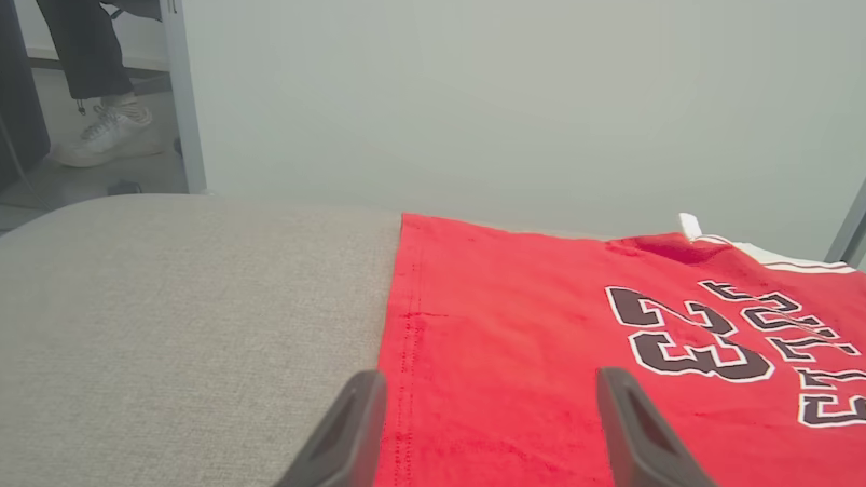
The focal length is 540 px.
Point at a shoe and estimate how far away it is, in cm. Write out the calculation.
Location: (119, 137)
Endpoints: (98, 105), (109, 161)
Size in pixels = √((109 − 98)² + (161 − 105)²) = 57 px
Actual size ≈ 15.2 cm
Distance = focal length × actual size / size in pixels = 540 × 15.2 / 57 = 144.0 cm
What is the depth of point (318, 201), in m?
0.783
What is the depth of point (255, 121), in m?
0.725
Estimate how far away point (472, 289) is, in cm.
34.6
